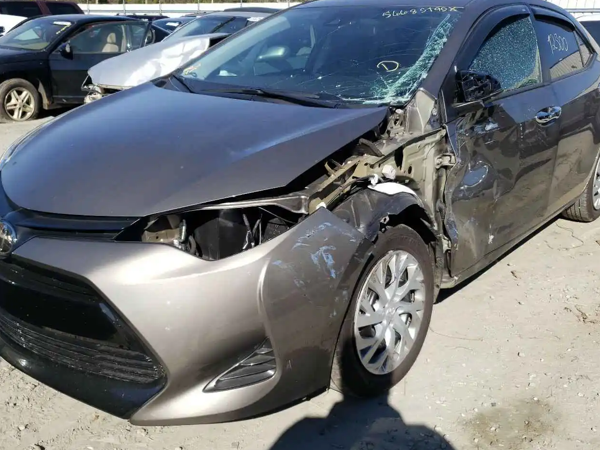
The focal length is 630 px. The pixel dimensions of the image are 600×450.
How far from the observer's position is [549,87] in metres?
3.87

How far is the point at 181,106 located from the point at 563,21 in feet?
9.72

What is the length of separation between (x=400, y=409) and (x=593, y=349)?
1.23 meters

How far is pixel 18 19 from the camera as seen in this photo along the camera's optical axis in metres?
12.8

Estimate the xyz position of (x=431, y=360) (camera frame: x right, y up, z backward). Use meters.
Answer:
(0.65, -0.68, -3.14)

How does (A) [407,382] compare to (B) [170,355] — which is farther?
(A) [407,382]

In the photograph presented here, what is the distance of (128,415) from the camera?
84.0 inches

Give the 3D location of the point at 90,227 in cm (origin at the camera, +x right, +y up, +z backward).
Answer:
(-73, -1, -216)

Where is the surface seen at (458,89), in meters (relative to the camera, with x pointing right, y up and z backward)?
(0.78, 0.66, -3.08)

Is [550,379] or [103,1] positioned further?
[103,1]

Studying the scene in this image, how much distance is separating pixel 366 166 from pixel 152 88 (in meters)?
1.48

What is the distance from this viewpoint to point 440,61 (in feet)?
10.2

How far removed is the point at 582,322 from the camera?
3.60m

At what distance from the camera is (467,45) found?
128 inches

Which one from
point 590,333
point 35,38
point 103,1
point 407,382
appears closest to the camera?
point 407,382

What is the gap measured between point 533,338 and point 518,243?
71 centimetres

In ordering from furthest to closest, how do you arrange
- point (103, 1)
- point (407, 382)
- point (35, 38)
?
1. point (103, 1)
2. point (35, 38)
3. point (407, 382)

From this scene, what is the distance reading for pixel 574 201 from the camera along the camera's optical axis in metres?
4.73

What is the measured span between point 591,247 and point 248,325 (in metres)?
3.53

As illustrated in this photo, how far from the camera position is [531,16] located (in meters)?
3.97

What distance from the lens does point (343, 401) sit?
278cm

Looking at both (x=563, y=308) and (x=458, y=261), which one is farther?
(x=563, y=308)

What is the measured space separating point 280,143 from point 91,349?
1.04 meters
